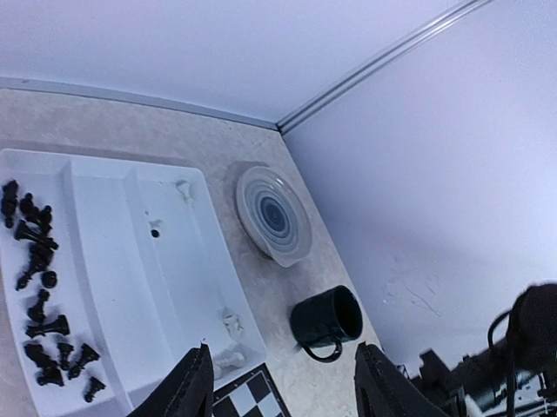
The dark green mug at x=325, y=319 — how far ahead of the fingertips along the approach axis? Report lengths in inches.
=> about 9.8 inches
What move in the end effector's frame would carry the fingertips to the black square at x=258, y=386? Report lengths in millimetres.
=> left by 27 millimetres, down by 255 millimetres, forward by 143 millimetres
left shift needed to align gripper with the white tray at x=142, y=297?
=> yes
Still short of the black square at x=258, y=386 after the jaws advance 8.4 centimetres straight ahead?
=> yes
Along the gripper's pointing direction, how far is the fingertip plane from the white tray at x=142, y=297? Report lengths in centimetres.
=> about 16.2 centimetres
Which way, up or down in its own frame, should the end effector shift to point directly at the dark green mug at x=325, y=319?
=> down
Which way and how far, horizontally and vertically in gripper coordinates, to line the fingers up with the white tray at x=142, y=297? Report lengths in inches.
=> left by 5.7 inches, down by 5.0 inches
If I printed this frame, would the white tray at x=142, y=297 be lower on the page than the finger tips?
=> no
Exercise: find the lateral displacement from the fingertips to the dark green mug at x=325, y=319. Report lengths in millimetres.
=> right by 68 millimetres
